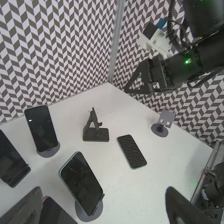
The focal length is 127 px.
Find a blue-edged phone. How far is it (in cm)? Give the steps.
Pixel: (80, 183)
Endpoints: (69, 192), (96, 177)
Size in the image = sqrt((96 - 69)^2 + (192 - 177)^2) = 31 px
Actual size: about 7.9 cm
Distance from the camera = focal length * actual size / size in the image = 127 * 7.9 / 31 = 32.4 cm
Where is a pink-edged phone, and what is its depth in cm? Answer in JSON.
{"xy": [52, 211], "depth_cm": 27.0}
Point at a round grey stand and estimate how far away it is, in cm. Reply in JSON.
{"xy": [99, 210], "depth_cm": 38.1}
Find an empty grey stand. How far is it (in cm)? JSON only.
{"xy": [161, 124], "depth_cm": 59.3}
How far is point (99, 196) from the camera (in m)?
0.354
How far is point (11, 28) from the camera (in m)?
0.456
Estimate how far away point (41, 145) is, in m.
0.443
